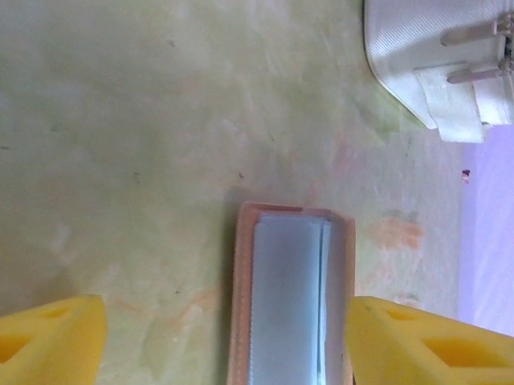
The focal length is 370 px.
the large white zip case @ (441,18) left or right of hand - Right.
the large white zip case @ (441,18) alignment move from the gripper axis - Right: 5.3 in, up: 1.9 in.
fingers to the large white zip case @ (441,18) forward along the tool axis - 7.2 in.
